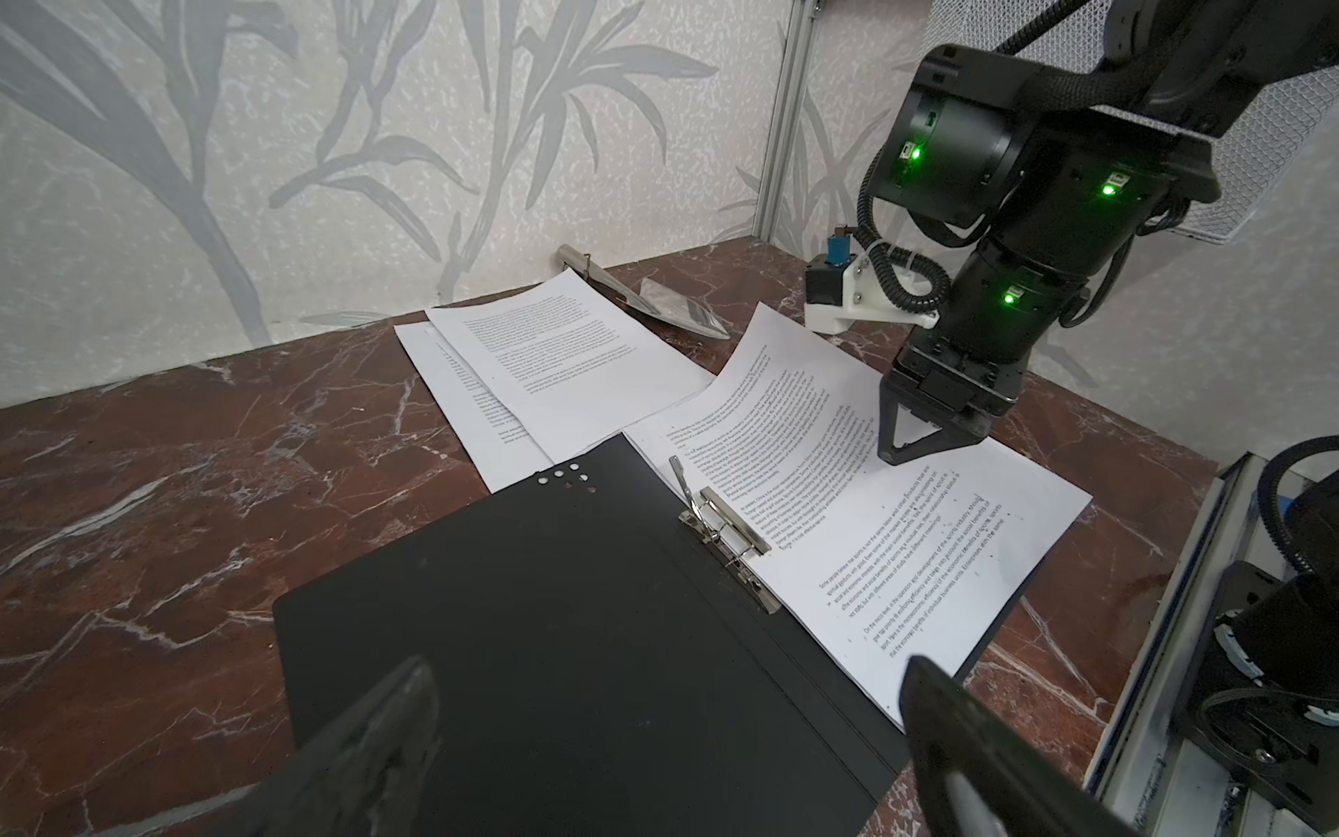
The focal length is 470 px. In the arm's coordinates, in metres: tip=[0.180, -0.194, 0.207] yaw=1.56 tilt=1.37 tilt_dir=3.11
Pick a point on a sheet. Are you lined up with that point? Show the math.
Sheet: pixel (909, 547)
Going straight down, the gripper lands: below the image
Gap right in the image ≈ 0.215 m
Gap up in the image ≈ 0.189 m
Image right, in the arm's axes = (cos(yaw), sin(yaw)) = (cos(1.56), sin(1.56)) = (0.011, 1.000)
Image up, in the arm's axes = (-sin(yaw), cos(yaw)) = (-1.000, 0.011)
Move = gap right × image right + gap up × image up = 0.215 × (0.011, 1.000) + 0.189 × (-1.000, 0.011) = (-0.187, 0.217) m
Target = tip + move = (0.180, -0.194) + (-0.187, 0.217) = (-0.007, 0.023) m
Distance to move = √((-0.187)² + 0.217²) = 0.286 m
Lined up (within 0.02 m)? 0.286 ≥ 0.02, so no
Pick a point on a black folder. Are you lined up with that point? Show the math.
Black folder: pixel (648, 707)
Going straight down, the gripper lands: below the image
Gap right in the image ≈ 0.009 m
Gap up in the image ≈ 0.076 m
Image right, in the arm's axes = (cos(yaw), sin(yaw)) = (cos(1.56), sin(1.56)) = (0.011, 1.000)
Image up, in the arm's axes = (-sin(yaw), cos(yaw)) = (-1.000, 0.011)
Move = gap right × image right + gap up × image up = 0.009 × (0.011, 1.000) + 0.076 × (-1.000, 0.011) = (-0.076, 0.010) m
Target = tip + move = (0.180, -0.194) + (-0.076, 0.010) = (0.104, -0.184) m
Distance to move = √((-0.076)² + 0.010²) = 0.077 m
Lined up (within 0.02 m)? 0.077 ≥ 0.02, so no
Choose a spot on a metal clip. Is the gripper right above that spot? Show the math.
Metal clip: pixel (732, 559)
Going straight down, the gripper lands: below the image
Gap right in the image ≈ 0.070 m
Gap up in the image ≈ 0.172 m
Image right, in the arm's axes = (cos(yaw), sin(yaw)) = (cos(1.56), sin(1.56)) = (0.011, 1.000)
Image up, in the arm's axes = (-sin(yaw), cos(yaw)) = (-1.000, 0.011)
Move = gap right × image right + gap up × image up = 0.070 × (0.011, 1.000) + 0.172 × (-1.000, 0.011) = (-0.171, 0.072) m
Target = tip + move = (0.180, -0.194) + (-0.171, 0.072) = (0.009, -0.122) m
Distance to move = √((-0.171)² + 0.072²) = 0.186 m
Lined up (within 0.02 m)? 0.186 ≥ 0.02, so no
